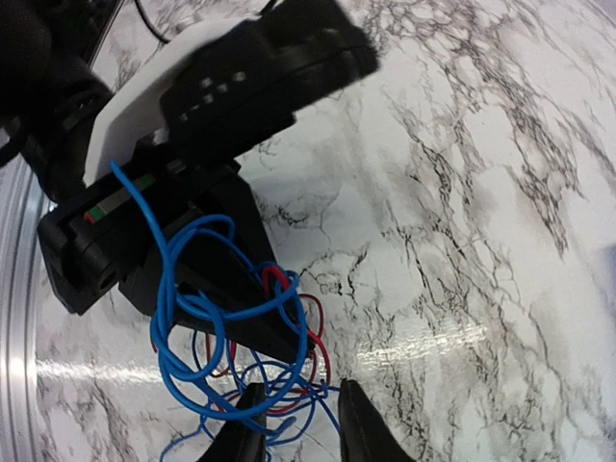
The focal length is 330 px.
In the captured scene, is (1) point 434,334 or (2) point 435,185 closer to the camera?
(1) point 434,334

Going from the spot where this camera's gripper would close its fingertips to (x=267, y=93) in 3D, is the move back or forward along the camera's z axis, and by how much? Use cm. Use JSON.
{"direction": "back", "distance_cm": 3.3}

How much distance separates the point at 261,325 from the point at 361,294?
7.6 centimetres

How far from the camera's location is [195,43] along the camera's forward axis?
0.061m

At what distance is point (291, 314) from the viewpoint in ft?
0.426

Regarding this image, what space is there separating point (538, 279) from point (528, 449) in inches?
4.09

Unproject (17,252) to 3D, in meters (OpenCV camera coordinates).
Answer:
(-0.254, 0.021, 0.224)

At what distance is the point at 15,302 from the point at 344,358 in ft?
0.881

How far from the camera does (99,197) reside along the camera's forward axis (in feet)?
0.305

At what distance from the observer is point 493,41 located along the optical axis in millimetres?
243

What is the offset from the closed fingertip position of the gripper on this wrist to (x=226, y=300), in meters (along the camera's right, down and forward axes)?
(-0.026, -0.028, 0.016)

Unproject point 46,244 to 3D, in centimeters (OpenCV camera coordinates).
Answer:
(-7.8, 0.5, 8.2)

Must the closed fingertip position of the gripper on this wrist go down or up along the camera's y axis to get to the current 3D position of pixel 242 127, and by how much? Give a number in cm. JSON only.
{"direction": "up", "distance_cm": 7.4}

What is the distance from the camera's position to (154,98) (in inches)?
3.05

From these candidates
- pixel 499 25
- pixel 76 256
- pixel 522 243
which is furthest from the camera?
pixel 499 25

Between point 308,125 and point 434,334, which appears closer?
point 434,334

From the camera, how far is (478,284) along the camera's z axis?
0.564ft

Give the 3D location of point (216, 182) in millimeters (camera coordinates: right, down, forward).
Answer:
(-32, -18, 122)

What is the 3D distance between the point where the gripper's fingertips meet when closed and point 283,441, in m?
0.087

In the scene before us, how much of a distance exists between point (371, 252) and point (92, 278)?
0.144 m

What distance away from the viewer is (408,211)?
0.634 ft

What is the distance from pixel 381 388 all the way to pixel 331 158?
5.63 inches

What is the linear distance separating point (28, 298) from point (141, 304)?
17.3 centimetres

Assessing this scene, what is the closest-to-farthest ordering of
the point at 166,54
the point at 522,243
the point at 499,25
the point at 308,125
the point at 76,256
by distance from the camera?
the point at 166,54, the point at 76,256, the point at 522,243, the point at 308,125, the point at 499,25

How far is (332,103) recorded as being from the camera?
231 millimetres

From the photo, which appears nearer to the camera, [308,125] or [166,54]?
[166,54]

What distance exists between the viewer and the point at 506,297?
0.546 feet
